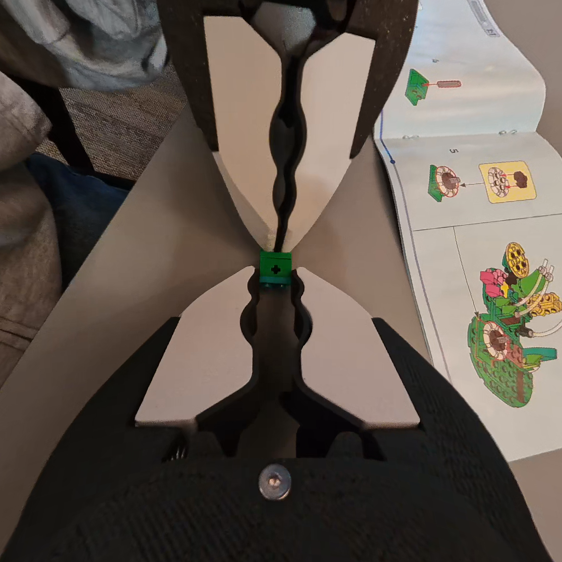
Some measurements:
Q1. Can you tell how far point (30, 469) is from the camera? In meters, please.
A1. It's about 0.115 meters away.

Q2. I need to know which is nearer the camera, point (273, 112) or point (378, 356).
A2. Point (378, 356), I think.

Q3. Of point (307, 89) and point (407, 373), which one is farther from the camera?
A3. Point (307, 89) is further away.

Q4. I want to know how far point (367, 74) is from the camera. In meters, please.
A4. It's about 0.110 meters away.

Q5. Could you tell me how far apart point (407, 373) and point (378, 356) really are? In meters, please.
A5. Best guess: 0.009 meters.

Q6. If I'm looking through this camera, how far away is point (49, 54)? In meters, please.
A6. 0.204 meters.

